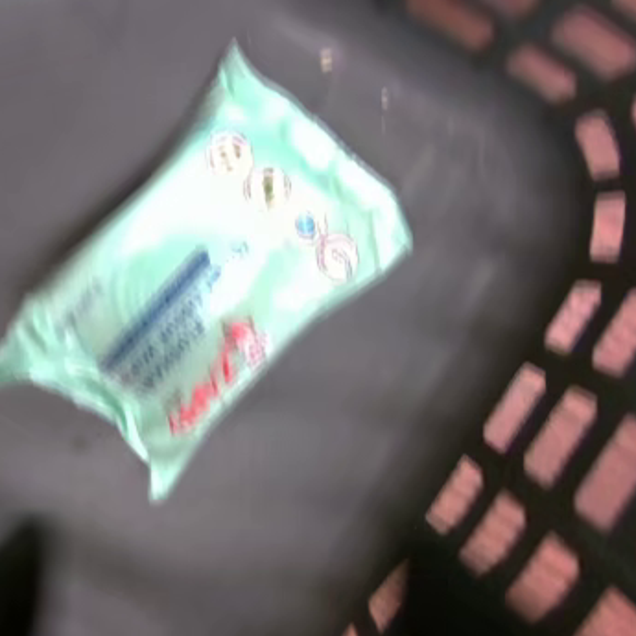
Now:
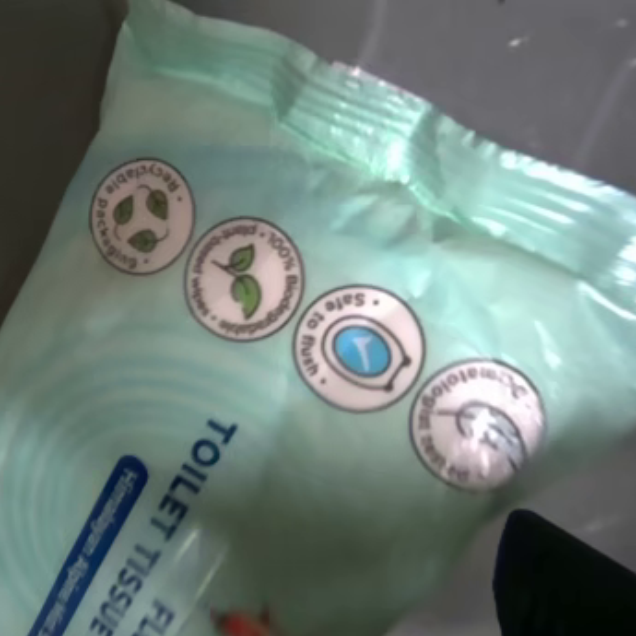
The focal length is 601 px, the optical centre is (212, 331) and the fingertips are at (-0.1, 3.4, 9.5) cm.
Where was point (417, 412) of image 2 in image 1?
[320, 248]
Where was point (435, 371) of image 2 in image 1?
[328, 234]
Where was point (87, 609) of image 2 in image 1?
[158, 327]
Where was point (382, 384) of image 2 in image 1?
[309, 236]
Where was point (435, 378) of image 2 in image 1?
[327, 237]
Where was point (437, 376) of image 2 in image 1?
[328, 236]
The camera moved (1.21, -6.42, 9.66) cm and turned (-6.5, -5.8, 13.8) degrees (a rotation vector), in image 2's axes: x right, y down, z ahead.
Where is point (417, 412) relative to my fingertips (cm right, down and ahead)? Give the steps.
In image 1: (320, 248)
Lens distortion: small
With the camera's turn undone = (320, 248) rotated by (6.5, 5.8, -13.8) degrees = (355, 143)
Shift in y = 143 − 412 = -269 px
Pixels from centre = 143 − 331 = -188 px
Depth = (focal length × move down − pixels from centre × move ahead) / shift = (601 × (-6.42) − (-188) × 9.66) / (-269) = (-3858.42 − (-1816.08)) / (-269) = -2042.34 / (-269) = 7.6 cm
Right of the camera = (x − centre x) × depth / focal length = (417 − 212) × 7.6 / 601 = 2.6 cm
Down from the camera = (y − centre y) × depth / focal length = (412 − 331) × 7.6 / 601 = 1.0 cm
Offset = (right, down, depth) − fingertips = (2.6, 1.0, 7.6) − (-0.1, 3.4, 9.5) = (2.7, -2.4, -1.9) cm
Is that point where the fingertips would close? no
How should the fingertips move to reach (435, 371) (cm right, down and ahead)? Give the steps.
In image 1: (328, 234)
Lens distortion: small
With the camera's turn undone = (328, 234) rotated by (6.5, 5.8, -13.8) degrees = (360, 126)
Shift in y = 126 − 371 = -245 px
Pixels from centre = 126 − 331 = -205 px
Depth = (focal length × move down − pixels from centre × move ahead) / shift = (601 × (-6.42) − (-205) × 9.66) / (-245) = (-3858.42 − (-1980.3)) / (-245) = -1878.12 / (-245) = 7.7 cm
Right of the camera = (x − centre x) × depth / focal length = (435 − 212) × 7.7 / 601 = 2.9 cm
Down from the camera = (y − centre y) × depth / focal length = (371 − 331) × 7.7 / 601 = 0.5 cm
Offset = (right, down, depth) − fingertips = (2.9, 0.5, 7.7) − (-0.1, 3.4, 9.5) = (3.0, -2.9, -1.8) cm
Is that point where the fingertips would close? no
